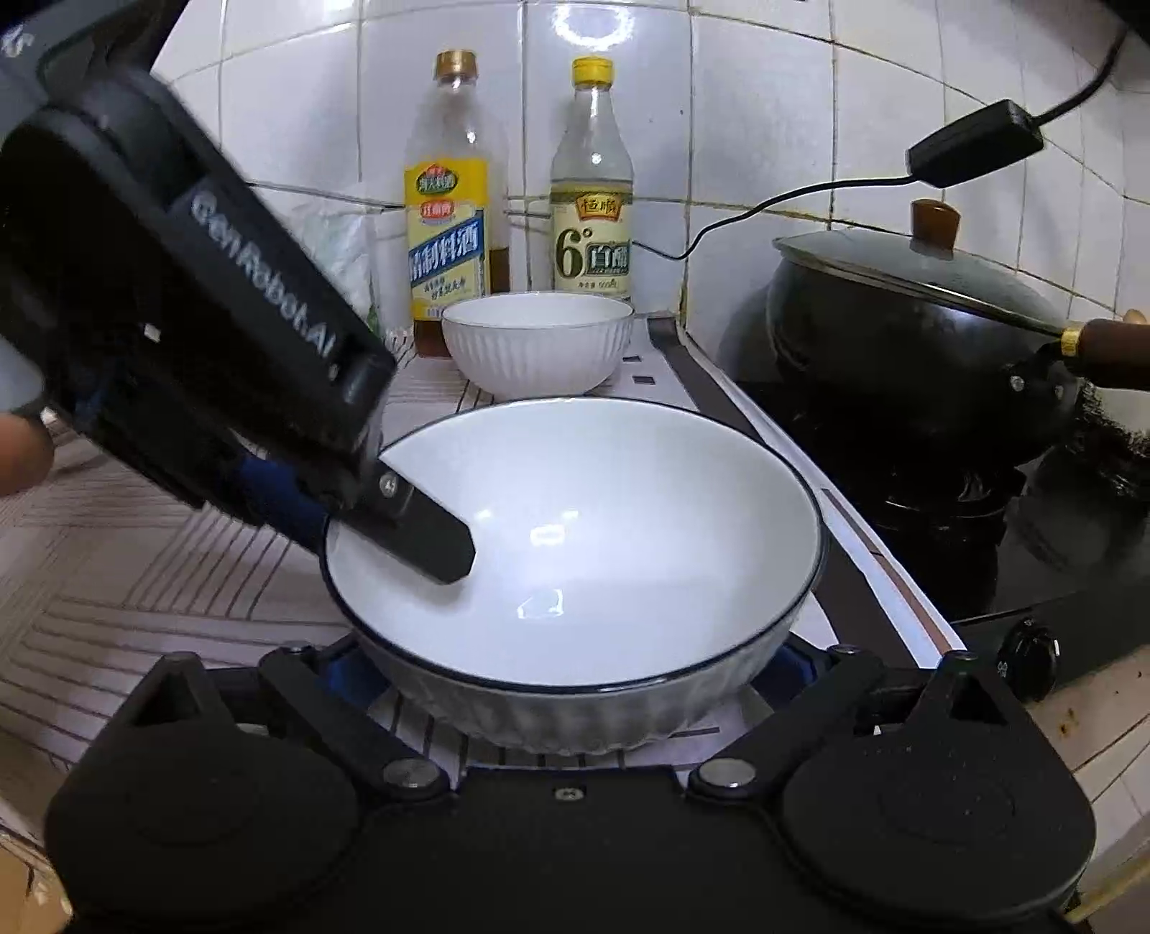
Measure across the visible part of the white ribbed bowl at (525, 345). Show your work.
True size ~ 10.7 cm
Edges: (450, 350), (629, 338)
Apparent size = sqrt((629 - 450)**2 + (350 - 338)**2) = 179 px
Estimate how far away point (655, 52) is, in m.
0.36
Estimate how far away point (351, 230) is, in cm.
40.1
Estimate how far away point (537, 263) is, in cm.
46.4
